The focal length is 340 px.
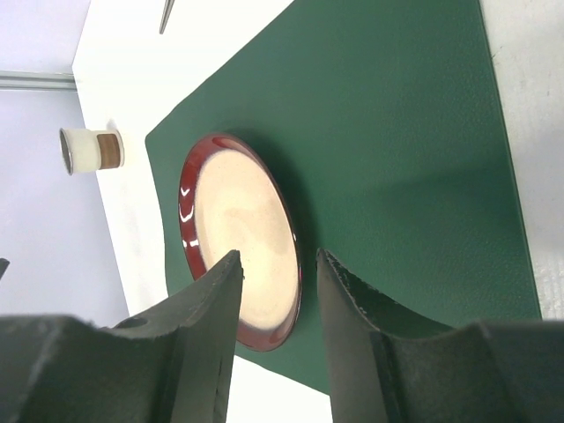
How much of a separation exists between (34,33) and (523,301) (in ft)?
2.756

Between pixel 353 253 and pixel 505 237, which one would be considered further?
pixel 353 253

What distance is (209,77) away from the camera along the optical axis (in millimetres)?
330

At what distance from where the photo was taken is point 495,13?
0.474 feet

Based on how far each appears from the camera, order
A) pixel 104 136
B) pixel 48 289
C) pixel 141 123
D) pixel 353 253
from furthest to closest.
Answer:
pixel 48 289, pixel 104 136, pixel 141 123, pixel 353 253

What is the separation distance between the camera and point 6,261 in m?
0.462

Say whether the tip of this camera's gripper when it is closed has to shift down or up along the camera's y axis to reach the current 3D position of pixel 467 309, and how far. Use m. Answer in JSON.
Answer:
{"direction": "down", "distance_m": 0.031}

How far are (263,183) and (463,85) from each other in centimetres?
15.9

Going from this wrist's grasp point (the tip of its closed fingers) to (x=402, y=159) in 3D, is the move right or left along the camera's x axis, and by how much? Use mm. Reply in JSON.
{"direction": "right", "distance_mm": 68}

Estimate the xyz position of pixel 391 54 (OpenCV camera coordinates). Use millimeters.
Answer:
(58, -87, 184)

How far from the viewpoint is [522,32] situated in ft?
0.456

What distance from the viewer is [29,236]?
0.761 meters

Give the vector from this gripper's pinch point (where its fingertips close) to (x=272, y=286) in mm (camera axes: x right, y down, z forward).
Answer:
(-8, 43, 149)

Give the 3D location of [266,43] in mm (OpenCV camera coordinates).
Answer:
(-12, -131, 259)

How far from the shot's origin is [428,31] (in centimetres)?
16.6

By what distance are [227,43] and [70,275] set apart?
73.9cm

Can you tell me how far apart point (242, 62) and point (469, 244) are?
223 mm

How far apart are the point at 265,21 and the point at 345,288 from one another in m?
0.232

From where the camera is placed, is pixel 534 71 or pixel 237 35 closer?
pixel 534 71

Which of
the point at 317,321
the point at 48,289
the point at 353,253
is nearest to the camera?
the point at 353,253

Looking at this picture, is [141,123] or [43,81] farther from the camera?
[43,81]

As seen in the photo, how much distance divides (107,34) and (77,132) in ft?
0.539

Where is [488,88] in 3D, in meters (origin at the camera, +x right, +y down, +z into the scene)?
(0.092, -0.057, 0.152)

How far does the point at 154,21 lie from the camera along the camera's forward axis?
15.80 inches

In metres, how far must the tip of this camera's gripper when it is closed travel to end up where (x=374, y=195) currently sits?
0.089

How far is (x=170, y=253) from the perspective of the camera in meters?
0.498

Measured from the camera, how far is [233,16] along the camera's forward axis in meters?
0.285
